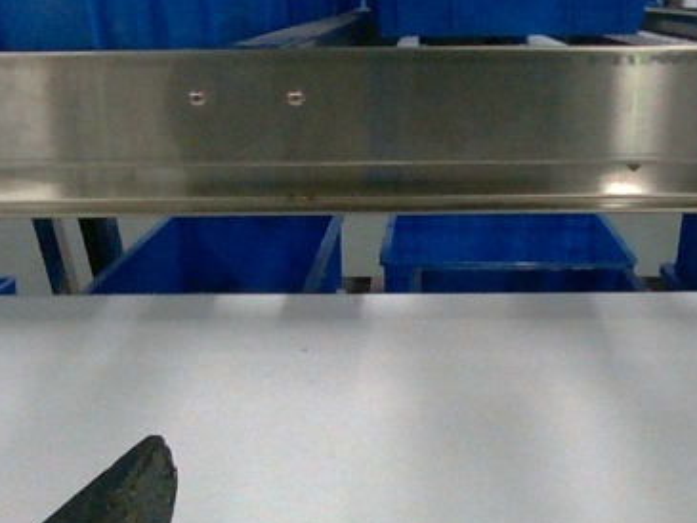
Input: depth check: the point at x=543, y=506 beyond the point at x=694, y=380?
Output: No.
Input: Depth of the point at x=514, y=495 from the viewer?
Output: About 14.7 inches.
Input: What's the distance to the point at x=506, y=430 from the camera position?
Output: About 16.4 inches.
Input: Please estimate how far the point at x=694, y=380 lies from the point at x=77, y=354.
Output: About 15.2 inches.
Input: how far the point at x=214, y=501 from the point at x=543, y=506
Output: About 6.4 inches.
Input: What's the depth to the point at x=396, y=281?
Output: About 49.2 inches.
